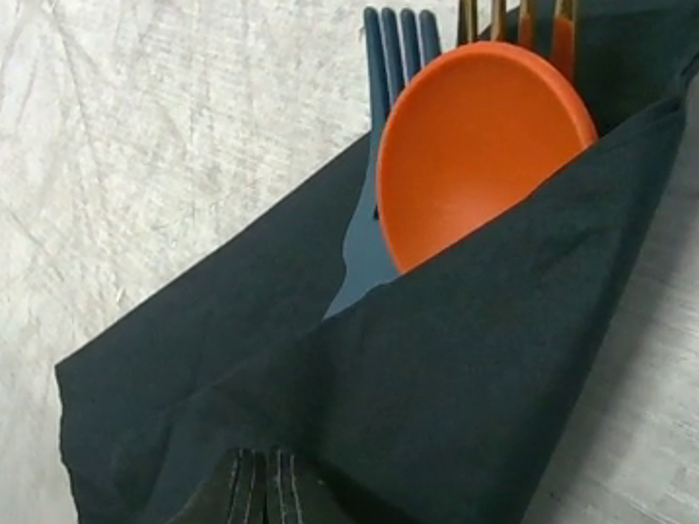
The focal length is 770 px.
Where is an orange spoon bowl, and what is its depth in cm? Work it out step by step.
Pixel: (491, 119)
Edge pixels: (378, 197), (561, 75)
Size in the image = √((561 − 378)² + (197 − 75)²) = 220 px
Physical size ≈ 3.7 cm
Depth = focal length × physical size ÷ size in the image = 770 × 3.7 ÷ 220 = 12.9 cm
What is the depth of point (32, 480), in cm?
27.3
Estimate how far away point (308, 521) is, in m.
0.101
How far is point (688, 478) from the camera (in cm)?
10.5
